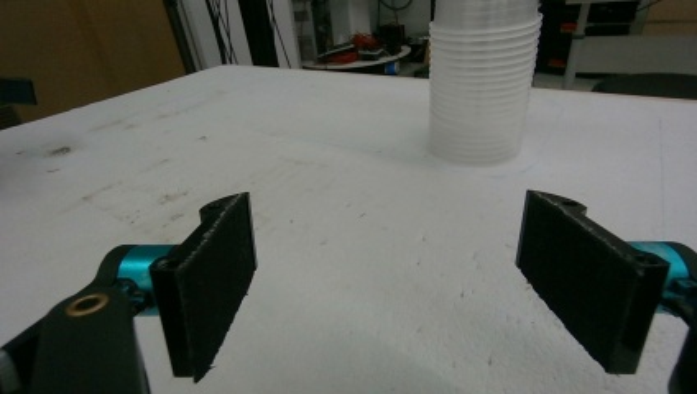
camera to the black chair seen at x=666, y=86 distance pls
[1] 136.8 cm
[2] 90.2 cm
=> [2]
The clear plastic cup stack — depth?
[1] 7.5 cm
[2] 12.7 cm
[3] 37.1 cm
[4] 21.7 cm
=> [4]
